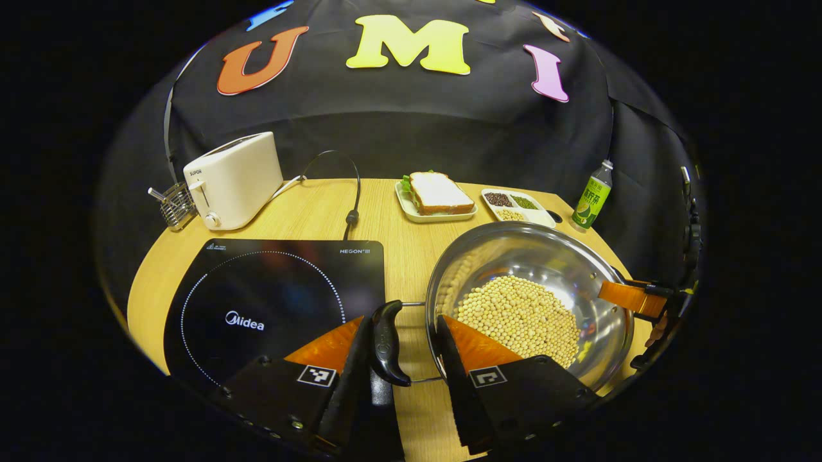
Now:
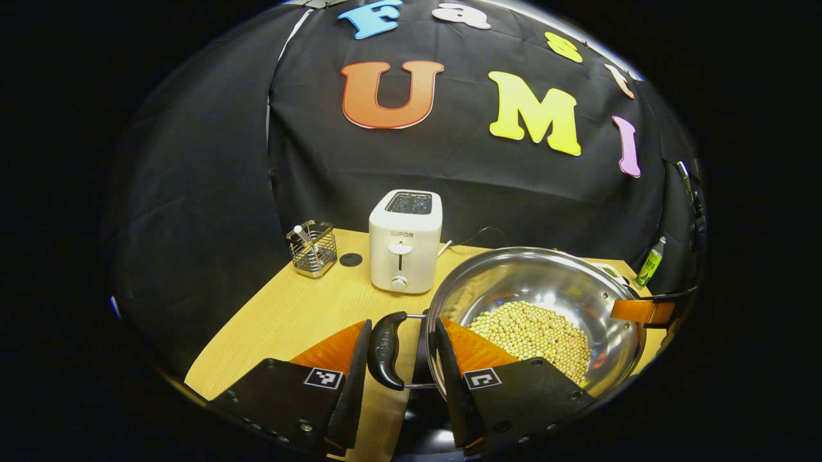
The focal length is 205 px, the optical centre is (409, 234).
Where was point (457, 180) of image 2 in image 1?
[313, 116]
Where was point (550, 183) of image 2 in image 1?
[426, 102]
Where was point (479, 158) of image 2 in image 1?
[333, 91]
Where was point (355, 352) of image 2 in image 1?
on the gripper
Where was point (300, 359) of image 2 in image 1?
on the gripper
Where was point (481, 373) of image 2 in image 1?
on the gripper
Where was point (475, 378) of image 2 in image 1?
on the gripper
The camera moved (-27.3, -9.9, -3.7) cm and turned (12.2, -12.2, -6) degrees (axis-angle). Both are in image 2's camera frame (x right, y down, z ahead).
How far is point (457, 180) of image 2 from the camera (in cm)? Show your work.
Match in image 1: (313, 116)
Lens distortion: too large to triangulate
Depth by eye ≈ 58.1 cm
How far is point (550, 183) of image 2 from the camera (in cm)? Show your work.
Match in image 1: (426, 102)
Lens distortion: too large to triangulate
Depth by eye ≈ 52.6 cm
